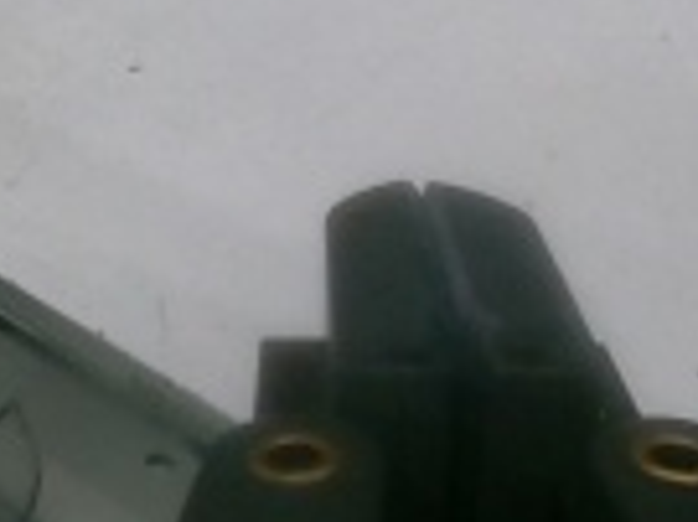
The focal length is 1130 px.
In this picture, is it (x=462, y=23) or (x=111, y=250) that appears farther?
(x=462, y=23)

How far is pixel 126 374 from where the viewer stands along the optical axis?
13.9cm

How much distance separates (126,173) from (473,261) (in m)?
0.16

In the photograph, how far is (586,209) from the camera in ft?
0.73

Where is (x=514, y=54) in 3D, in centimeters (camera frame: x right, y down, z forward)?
(3.8, -4.8, 26.1)

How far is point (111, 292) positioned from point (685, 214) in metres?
0.11

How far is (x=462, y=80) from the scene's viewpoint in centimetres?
25.6

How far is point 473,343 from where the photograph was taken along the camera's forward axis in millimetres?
82

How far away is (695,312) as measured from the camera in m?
0.20

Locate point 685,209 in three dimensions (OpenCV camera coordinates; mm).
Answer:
(65, -10, 220)

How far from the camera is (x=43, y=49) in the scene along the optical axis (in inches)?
11.00

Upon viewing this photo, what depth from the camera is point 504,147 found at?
238 millimetres

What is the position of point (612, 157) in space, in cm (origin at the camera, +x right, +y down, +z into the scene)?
(5.4, -2.1, 23.2)

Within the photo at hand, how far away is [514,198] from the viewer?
22.6 centimetres

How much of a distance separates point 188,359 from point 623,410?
130 mm

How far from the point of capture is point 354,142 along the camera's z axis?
0.24 m

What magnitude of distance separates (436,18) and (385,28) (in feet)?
0.04

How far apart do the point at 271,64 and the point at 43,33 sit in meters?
0.06

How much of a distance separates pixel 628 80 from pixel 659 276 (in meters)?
0.06

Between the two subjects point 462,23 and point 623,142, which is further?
point 462,23
